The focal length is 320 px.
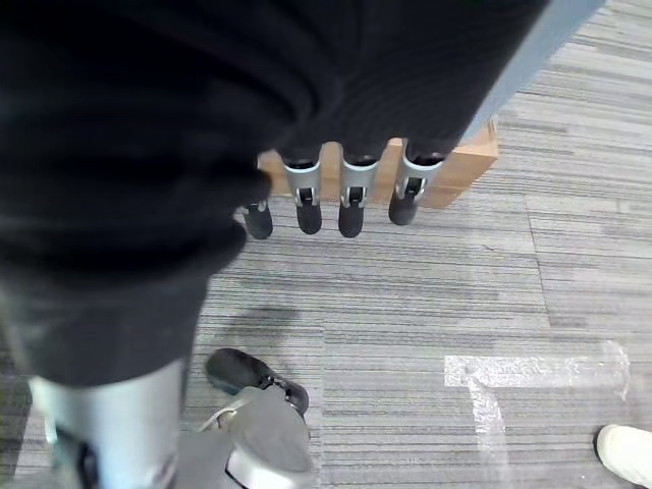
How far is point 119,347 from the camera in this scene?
0.220 ft

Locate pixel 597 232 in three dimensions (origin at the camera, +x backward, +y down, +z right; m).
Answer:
(-0.748, -0.068, 0.670)

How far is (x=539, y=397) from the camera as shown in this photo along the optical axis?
630 millimetres

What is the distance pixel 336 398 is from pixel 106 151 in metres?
0.608

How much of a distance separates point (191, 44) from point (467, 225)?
0.758m

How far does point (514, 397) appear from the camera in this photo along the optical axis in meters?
0.624

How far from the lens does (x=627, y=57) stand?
94.0 cm

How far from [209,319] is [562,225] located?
80.8 centimetres

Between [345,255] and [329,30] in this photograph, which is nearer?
[329,30]

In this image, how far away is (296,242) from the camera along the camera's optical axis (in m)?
0.652

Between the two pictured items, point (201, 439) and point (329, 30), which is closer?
point (329, 30)

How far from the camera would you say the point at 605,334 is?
2.230ft

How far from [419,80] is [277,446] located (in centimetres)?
27.1

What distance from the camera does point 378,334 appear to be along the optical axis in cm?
62.5

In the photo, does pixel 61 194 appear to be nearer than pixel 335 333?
Yes

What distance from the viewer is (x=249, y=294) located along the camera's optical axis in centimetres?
61.4

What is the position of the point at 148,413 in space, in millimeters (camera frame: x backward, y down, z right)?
(-80, 38, -41)
